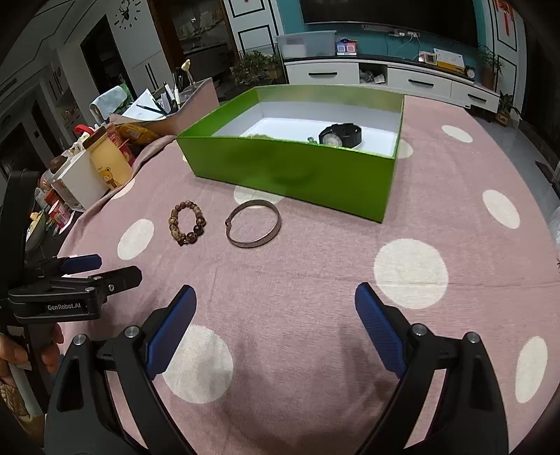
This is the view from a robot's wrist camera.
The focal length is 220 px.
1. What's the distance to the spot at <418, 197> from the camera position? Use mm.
202 mm
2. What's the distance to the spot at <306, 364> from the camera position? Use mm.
129 mm
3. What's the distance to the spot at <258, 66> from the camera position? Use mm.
1499 mm
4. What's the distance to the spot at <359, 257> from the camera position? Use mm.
175 mm
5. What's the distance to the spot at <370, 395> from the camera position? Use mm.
103 mm
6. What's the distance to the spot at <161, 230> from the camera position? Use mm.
250 mm
